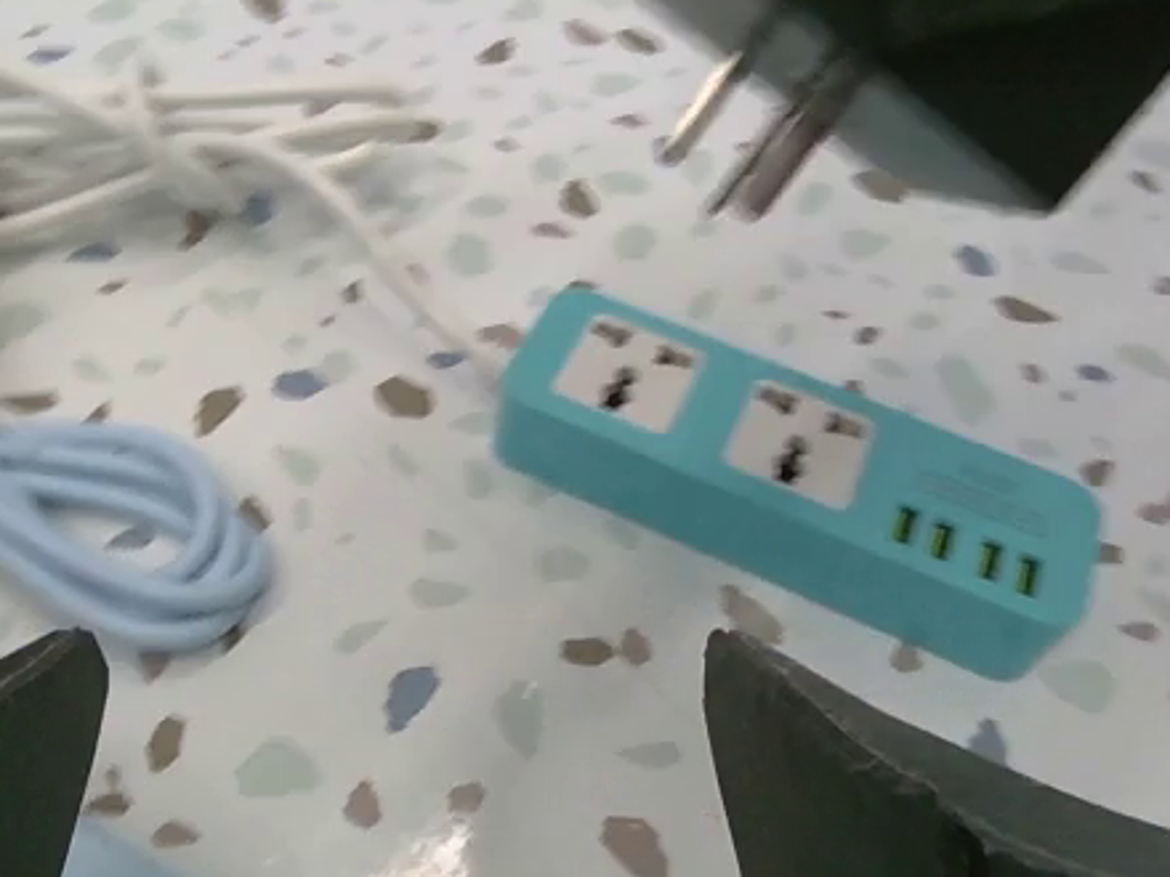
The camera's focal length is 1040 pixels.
To fit around the blue power strip located at column 905, row 527, the fingers should spread 2.2 inches.
Judging from the image, the blue power strip located at column 905, row 527 is about 6.1 inches long.
Of the pair the blue power strip located at column 905, row 527 and the black plug located at column 958, row 9, the one farther out is the blue power strip.
